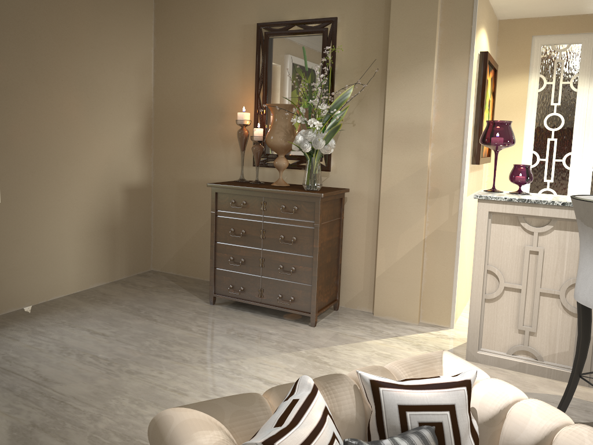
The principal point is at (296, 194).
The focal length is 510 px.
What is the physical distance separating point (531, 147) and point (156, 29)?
3014 mm

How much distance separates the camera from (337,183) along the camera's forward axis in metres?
3.41

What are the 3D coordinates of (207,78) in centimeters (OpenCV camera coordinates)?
(-66, -87, 382)

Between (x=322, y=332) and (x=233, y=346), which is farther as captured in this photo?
(x=322, y=332)

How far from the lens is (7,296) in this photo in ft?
10.2

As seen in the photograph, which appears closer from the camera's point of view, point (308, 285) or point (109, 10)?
point (308, 285)

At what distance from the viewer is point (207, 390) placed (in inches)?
88.9

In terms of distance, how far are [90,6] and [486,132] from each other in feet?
8.81

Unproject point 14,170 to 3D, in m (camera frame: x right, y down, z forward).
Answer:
(-1.70, -0.15, 3.08)

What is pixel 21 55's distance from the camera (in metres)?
3.06

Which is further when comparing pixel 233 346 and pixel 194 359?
pixel 233 346

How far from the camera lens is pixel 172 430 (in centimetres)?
100

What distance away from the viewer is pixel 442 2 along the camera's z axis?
3.02 metres

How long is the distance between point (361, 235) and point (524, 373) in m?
1.24

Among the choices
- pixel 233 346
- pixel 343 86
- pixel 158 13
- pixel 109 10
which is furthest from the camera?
pixel 158 13

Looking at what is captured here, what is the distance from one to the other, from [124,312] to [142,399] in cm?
113

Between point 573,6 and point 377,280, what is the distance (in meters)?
2.26

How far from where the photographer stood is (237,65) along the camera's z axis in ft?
12.1

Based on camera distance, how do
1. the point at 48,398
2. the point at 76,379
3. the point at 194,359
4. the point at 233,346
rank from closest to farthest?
the point at 48,398
the point at 76,379
the point at 194,359
the point at 233,346

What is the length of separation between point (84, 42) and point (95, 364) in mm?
2137

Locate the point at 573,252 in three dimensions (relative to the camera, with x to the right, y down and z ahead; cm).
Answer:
(132, 28, 244)

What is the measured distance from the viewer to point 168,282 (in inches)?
153

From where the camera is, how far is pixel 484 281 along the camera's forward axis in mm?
2627
